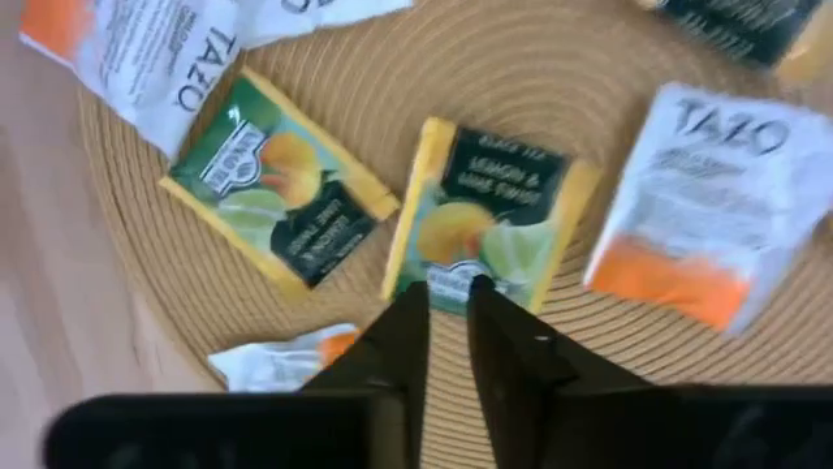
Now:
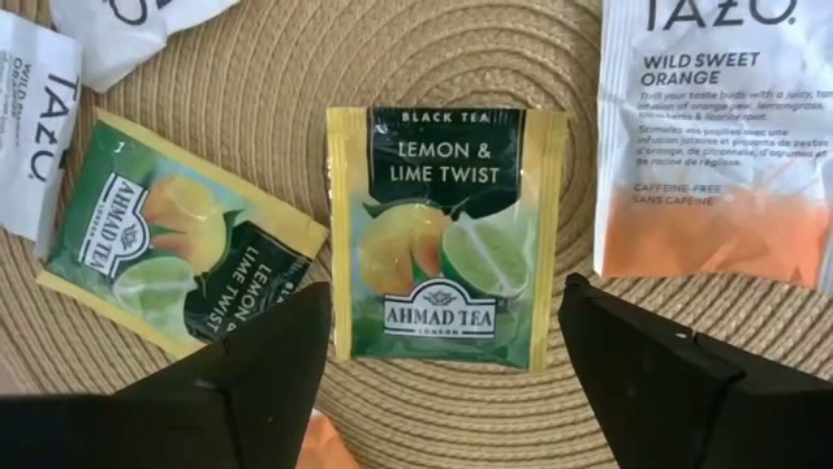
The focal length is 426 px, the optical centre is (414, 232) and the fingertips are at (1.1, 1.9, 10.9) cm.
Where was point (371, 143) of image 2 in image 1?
[453, 151]
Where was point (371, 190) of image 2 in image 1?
[442, 185]
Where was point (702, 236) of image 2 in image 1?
[663, 279]
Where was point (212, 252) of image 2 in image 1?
[305, 196]
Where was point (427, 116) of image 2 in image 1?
[501, 143]
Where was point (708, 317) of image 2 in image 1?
[647, 331]
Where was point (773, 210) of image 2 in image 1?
[714, 276]
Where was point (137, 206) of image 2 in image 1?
[257, 148]
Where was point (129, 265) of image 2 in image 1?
[238, 190]
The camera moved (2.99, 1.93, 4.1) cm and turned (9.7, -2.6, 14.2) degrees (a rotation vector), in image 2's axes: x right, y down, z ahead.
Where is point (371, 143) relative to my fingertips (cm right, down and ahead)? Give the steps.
Match in image 1: (453, 151)
Lens distortion: small
Corrected for the turn = (453, 151) rotated by (-9.7, 2.6, -14.2) degrees = (460, 214)
Disparity in x = 460 - 371 = 89 px
Pixels from centre = 460 - 414 = 46 px
Depth = (focal length · move right - pixels from centre · move ahead) / disparity = (426 · 2.99 - 46 · 4.1) / 89 = (1273.74 - 188.6) / 89 = 1085.14 / 89 = 12.2 cm
Right of the camera = (x - centre x) · depth / focal length = (371 - 414) · 12.2 / 426 = -1.2 cm
Down from the camera = (y - centre y) · depth / focal length = (143 - 232) · 12.2 / 426 = -2.5 cm
From the fingertips = (right, down, depth) - fingertips = (-1.2, -2.5, 12.2) - (1.1, 1.9, 10.9) = (-2.3, -4.4, 1.3) cm
Is that point where the fingertips would close? no
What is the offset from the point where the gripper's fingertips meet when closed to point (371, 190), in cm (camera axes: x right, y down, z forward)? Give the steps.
Match in image 1: (442, 185)
Lens distortion: small
Corrected for the turn = (442, 185) rotated by (-9.7, 2.6, -14.2) degrees = (458, 249)
Disparity in x = 458 - 371 = 87 px
Pixels from centre = 458 - 414 = 44 px
Depth = (focal length · move right - pixels from centre · move ahead) / disparity = (426 · 2.99 - 44 · 4.1) / 87 = (1273.74 - 180.4) / 87 = 1093.34 / 87 = 12.6 cm
Right of the camera = (x - centre x) · depth / focal length = (371 - 414) · 12.6 / 426 = -1.3 cm
Down from the camera = (y - centre y) · depth / focal length = (190 - 232) · 12.6 / 426 = -1.2 cm
From the fingertips = (right, down, depth) - fingertips = (-1.3, -1.2, 12.6) - (1.1, 1.9, 10.9) = (-2.4, -3.1, 1.7) cm
Is that point where the fingertips would close? no
